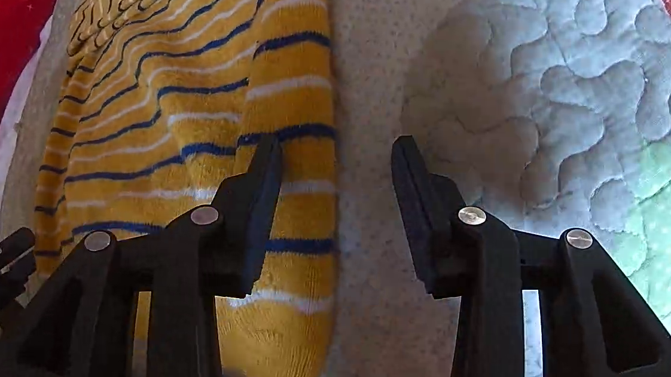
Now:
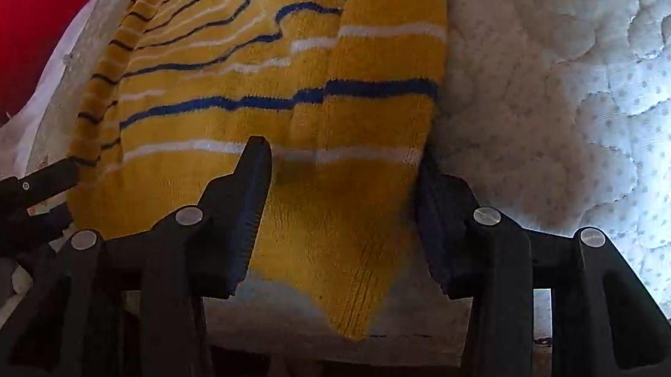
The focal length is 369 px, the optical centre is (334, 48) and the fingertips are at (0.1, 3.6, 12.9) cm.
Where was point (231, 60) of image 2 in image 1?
[154, 178]
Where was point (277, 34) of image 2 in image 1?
[186, 161]
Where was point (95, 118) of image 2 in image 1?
[50, 209]
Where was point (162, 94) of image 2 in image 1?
[102, 205]
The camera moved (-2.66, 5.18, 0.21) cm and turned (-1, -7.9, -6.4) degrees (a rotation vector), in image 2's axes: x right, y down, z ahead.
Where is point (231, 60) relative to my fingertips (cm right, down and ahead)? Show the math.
Match in image 1: (154, 178)
Lens distortion: too large to triangulate
Depth ≈ 17.8 cm
Right of the camera ≈ -5.2 cm
Down from the camera ≈ 0.6 cm
Offset = (right, down, depth) − fingertips = (-5.2, 0.6, 17.8) − (0.1, 3.6, 12.9) = (-5.3, -3.0, 4.9) cm
Is that point where the fingertips would close? no
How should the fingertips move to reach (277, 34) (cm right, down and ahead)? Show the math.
Match in image 1: (186, 161)
Lens distortion: too large to triangulate
Depth ≈ 16.4 cm
Right of the camera = (x − centre x) × depth ÷ focal length = (277 − 334) × 16.4 ÷ 369 = -2.5 cm
Down from the camera = (y − centre y) × depth ÷ focal length = (34 − 48) × 16.4 ÷ 369 = -0.6 cm
Offset = (right, down, depth) − fingertips = (-2.5, -0.6, 16.4) − (0.1, 3.6, 12.9) = (-2.6, -4.2, 3.5) cm
Is that point where the fingertips would close? no
